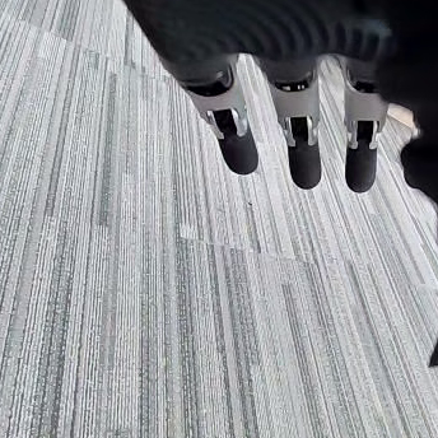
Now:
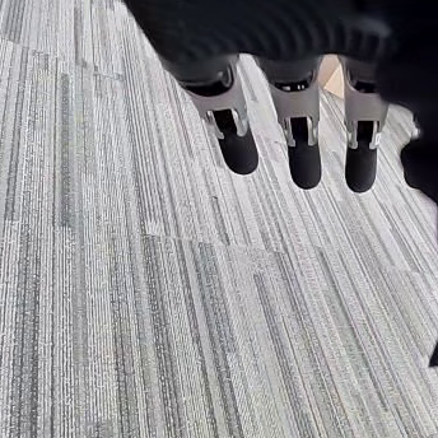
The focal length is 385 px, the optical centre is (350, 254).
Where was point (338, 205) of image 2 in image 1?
[370, 218]
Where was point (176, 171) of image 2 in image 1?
[213, 175]
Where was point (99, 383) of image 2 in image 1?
[122, 389]
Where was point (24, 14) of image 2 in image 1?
[79, 13]
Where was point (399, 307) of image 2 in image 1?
[427, 328]
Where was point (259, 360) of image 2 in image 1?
[282, 375]
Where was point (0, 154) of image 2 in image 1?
[45, 150]
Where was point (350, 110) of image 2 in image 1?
on the gripper
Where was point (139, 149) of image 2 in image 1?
[179, 152]
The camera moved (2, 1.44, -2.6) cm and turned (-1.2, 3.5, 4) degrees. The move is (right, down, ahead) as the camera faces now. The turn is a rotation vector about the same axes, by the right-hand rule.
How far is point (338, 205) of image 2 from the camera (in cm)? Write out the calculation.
Same point in image 1: (370, 218)
Lens distortion: small
Corrected for the turn = (370, 218) rotated by (1.2, -3.5, -4) degrees = (344, 209)
Disparity in x = 344 - 338 = 6 px, too small to triangulate
Depth by eye ≈ 124.9 cm
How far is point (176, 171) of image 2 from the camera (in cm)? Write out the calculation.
Same point in image 1: (213, 175)
Lens distortion: small
Corrected for the turn = (213, 175) rotated by (1.2, -3.5, -4) degrees = (180, 175)
Disparity in x = 180 - 176 = 4 px, too small to triangulate
Depth by eye ≈ 86.1 cm
